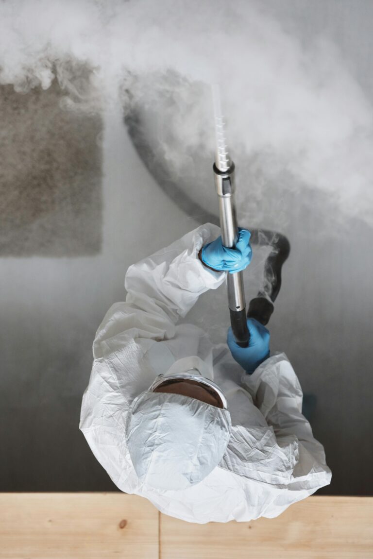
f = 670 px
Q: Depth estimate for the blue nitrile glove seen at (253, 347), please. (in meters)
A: Roughly 1.48 m.
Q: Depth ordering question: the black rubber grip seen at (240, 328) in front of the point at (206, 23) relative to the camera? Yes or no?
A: yes
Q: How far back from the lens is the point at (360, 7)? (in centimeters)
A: Roughly 185 cm.
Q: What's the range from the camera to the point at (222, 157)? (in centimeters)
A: The camera is 114 cm from the point at (222, 157).
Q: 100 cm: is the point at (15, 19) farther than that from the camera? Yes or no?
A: yes
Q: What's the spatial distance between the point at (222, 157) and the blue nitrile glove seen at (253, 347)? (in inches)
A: Straight line: 20 in.
